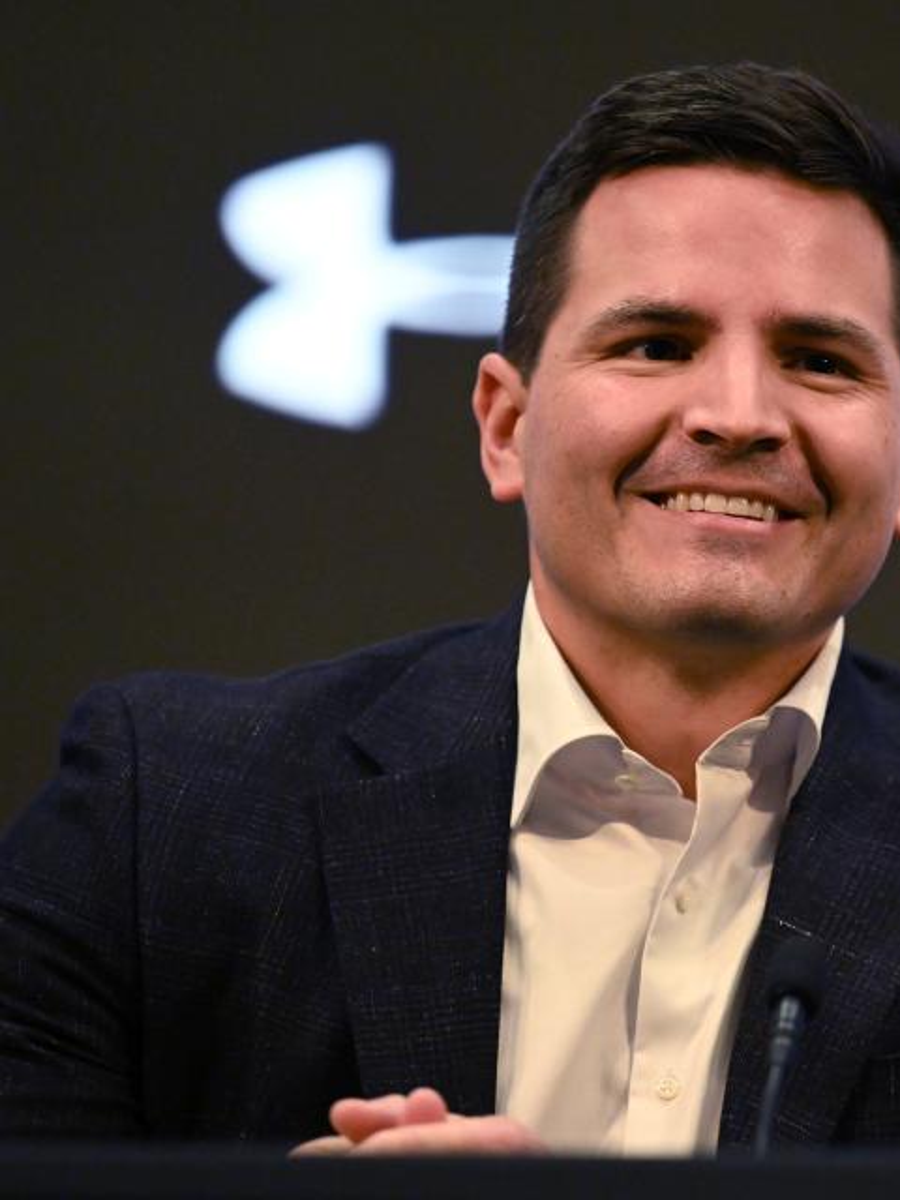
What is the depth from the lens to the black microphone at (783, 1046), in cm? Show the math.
Edge pixels: (794, 936), (770, 1151)
Actual span across the view: about 7.9 cm
Span in the image = sqrt((794 - 770)^2 + (1151 - 936)^2) = 216 px
Focal length: about 13480 px
Distance = focal length * actual span / span in the image = 13480 * 7.9 / 216 = 493.0 cm
